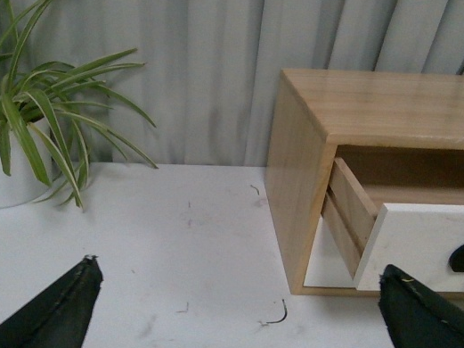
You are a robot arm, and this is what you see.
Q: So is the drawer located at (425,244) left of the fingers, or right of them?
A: Right
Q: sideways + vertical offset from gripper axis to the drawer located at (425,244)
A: 153 mm to the right / 94 mm down
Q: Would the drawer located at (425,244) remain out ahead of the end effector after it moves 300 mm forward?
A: No
